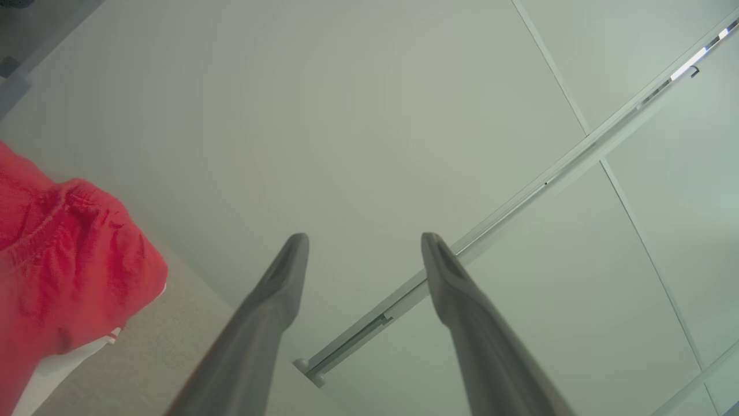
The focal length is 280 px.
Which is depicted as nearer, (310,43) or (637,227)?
(310,43)

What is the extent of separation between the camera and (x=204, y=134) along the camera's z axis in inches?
24.79

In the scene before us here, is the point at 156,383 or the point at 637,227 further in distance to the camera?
the point at 637,227

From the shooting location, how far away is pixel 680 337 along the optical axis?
869 millimetres

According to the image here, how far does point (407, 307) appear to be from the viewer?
767 millimetres

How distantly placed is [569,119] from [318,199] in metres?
0.67

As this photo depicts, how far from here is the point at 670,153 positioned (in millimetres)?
750

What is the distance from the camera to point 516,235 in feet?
2.48

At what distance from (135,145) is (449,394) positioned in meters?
1.04

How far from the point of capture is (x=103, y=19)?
565 mm

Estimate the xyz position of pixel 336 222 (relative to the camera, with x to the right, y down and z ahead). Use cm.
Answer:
(-8.2, 0.4, 70.1)

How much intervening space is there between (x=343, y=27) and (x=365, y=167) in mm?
313

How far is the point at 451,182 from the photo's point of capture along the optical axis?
0.72 meters

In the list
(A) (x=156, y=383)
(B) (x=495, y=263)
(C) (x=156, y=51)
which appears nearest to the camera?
(A) (x=156, y=383)

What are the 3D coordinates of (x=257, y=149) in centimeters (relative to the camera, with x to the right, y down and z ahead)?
(-25.7, -16.3, 64.9)

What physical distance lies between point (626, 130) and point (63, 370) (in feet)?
3.61

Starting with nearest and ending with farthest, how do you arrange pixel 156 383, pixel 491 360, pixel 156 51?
pixel 491 360 → pixel 156 383 → pixel 156 51

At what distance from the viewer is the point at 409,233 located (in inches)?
28.70

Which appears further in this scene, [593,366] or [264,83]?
[593,366]

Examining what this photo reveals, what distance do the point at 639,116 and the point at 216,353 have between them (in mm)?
1045

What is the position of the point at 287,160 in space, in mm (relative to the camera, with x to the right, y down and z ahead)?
(-193, -139, 662)

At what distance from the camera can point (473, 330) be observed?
0.223 feet

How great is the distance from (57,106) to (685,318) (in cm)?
181.0
